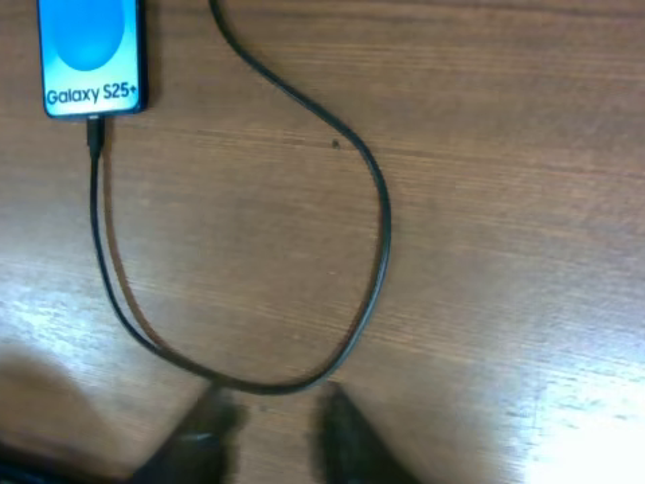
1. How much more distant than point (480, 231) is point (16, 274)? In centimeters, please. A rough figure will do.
6
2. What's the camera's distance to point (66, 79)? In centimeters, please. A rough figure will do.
27
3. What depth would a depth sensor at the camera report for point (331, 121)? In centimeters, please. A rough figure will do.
24
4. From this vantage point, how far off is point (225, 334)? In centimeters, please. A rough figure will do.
27
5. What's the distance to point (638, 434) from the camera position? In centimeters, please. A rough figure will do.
23
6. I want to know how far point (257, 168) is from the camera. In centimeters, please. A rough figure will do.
26
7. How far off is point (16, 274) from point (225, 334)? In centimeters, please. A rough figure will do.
17
